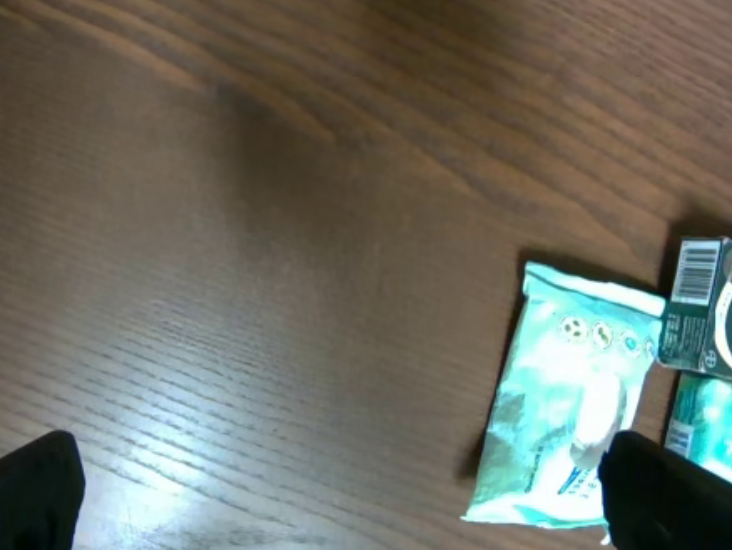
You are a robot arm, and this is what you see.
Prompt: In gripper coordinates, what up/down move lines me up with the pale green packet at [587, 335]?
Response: Move 6.1 cm down.

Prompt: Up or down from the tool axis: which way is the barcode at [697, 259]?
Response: You'd move down.

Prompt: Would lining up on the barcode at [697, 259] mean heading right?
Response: yes

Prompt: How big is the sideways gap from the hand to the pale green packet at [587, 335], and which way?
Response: Just about 11.4 cm to the right.

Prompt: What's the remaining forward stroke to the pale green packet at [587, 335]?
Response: Looks like 13.7 cm.

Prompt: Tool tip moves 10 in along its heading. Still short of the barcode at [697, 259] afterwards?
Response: no

